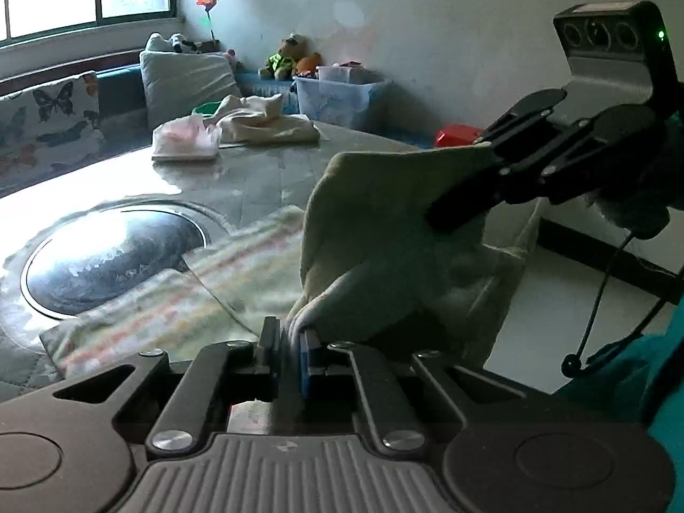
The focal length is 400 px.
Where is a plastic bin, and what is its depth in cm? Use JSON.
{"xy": [340, 98], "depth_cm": 184.4}
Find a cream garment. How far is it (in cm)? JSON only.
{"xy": [372, 240], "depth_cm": 18.5}
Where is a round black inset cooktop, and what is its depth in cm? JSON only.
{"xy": [116, 261], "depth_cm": 42.7}
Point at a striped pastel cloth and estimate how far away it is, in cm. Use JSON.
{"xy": [180, 309], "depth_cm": 33.5}
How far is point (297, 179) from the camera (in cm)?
62.2
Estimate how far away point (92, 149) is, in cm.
177.7
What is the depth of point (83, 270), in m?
0.412
